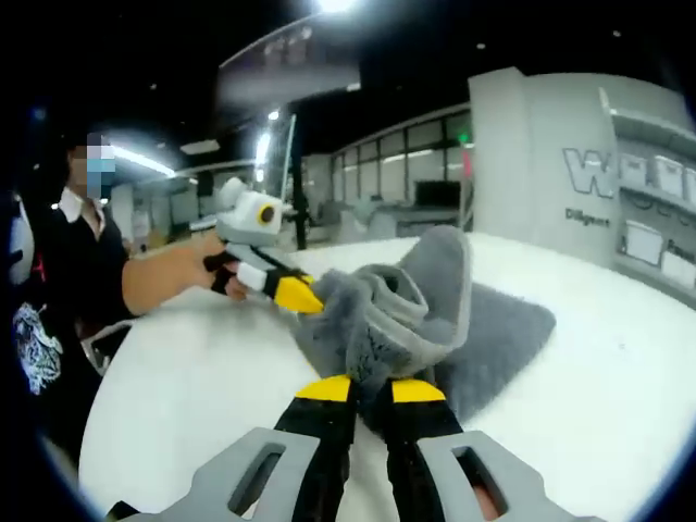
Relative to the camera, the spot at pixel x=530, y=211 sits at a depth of 184 centimetres.
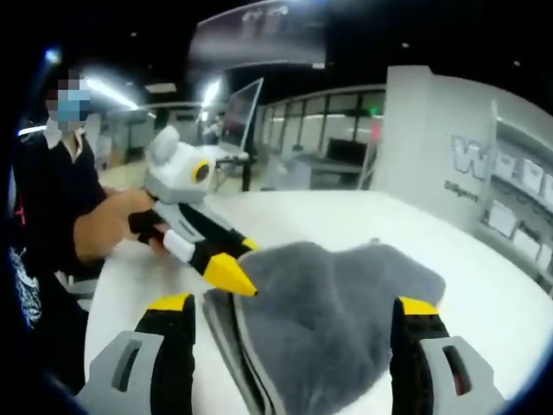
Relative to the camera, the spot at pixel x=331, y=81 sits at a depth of 332 centimetres.
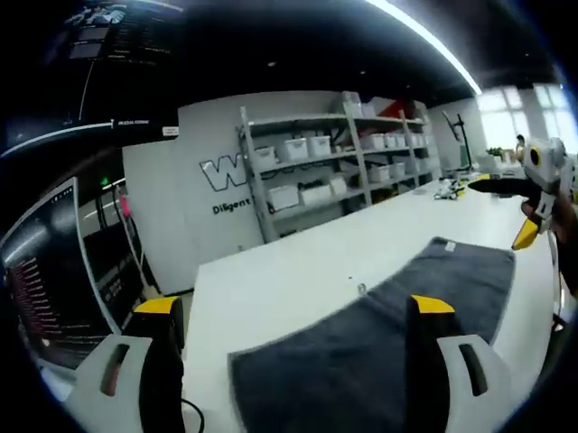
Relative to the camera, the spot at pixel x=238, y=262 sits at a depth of 84 centimetres.
